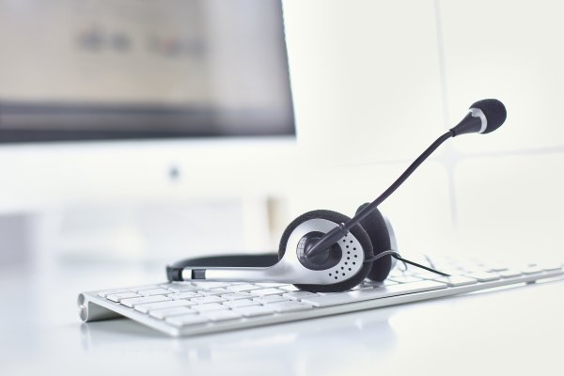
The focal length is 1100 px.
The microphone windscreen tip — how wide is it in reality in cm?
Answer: The breadth of the microphone windscreen tip is about 1.9 cm.
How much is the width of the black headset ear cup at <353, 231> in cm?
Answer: Measured across, the black headset ear cup at <353, 231> comes to 5.4 cm.
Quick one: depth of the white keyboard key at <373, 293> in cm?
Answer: The range from the camera to the white keyboard key at <373, 293> is 64.2 cm.
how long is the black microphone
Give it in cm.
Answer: The true length of the black microphone, not its pixel size, is 15.3 cm.
